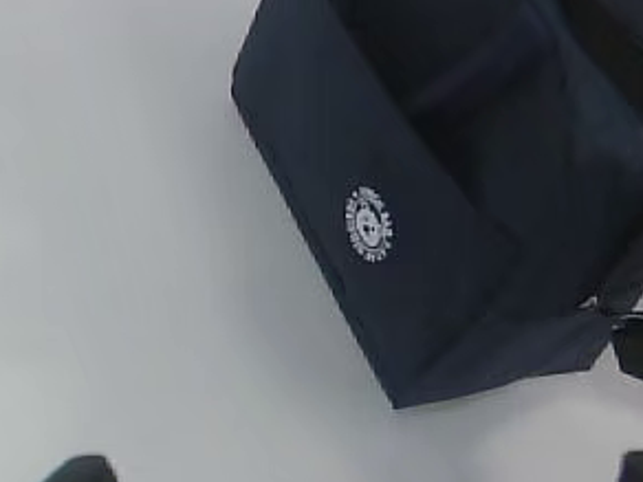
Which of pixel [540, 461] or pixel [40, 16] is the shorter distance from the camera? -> pixel [540, 461]
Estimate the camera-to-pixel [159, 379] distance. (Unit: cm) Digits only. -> 48.3
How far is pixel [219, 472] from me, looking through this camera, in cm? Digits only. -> 46.6
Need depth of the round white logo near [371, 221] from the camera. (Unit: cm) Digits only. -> 48.4
